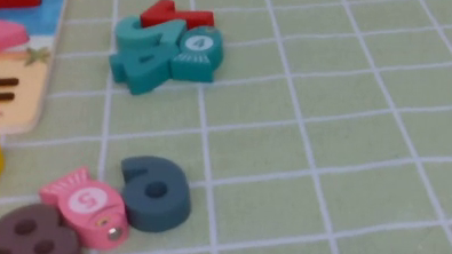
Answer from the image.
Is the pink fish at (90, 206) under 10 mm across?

No

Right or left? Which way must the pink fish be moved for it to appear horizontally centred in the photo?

Right

